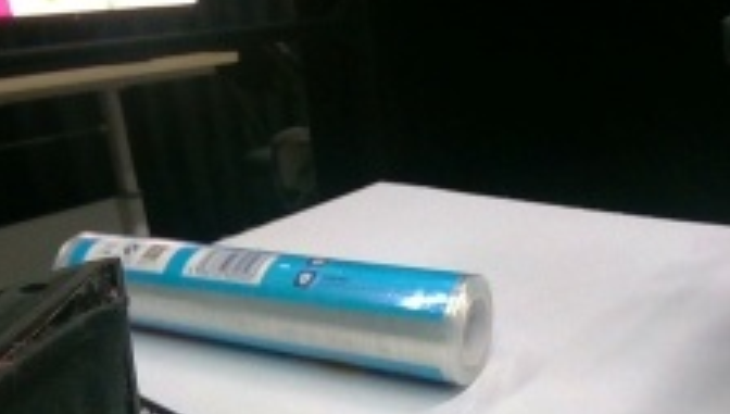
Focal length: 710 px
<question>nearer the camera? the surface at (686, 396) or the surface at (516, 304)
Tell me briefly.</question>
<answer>Looks like the surface at (686, 396).</answer>
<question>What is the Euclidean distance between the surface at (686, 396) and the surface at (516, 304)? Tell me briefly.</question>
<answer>Around 144 mm.</answer>
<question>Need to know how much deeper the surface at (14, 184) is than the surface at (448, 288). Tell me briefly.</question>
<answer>by 1734 mm</answer>
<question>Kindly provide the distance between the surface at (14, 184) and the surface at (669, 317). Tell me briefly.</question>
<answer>Close to 2060 mm.</answer>
